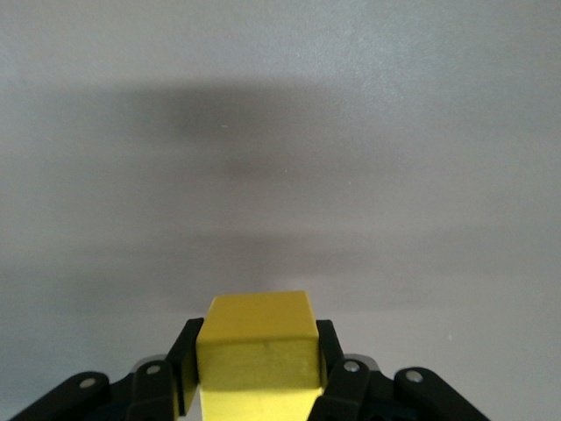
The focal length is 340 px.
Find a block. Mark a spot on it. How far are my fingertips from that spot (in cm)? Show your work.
Where the fingertips would meet: pixel (260, 335), depth ≈ 16.4 cm
Block: pixel (259, 346), depth ≈ 13.1 cm
Forward = object depth - fingertip depth = 13.1 - 16.4 = -3.3 cm
Right of the fingertips ≈ 0.2 cm
Down from the fingertips ≈ -0.8 cm
Total distance = √(forward² + right² + down²) = √((-3.3)² + 0.2² + (-0.8)²) = 3.4 cm
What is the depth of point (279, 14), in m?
0.182
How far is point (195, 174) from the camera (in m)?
0.215
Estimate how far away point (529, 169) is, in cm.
21.1
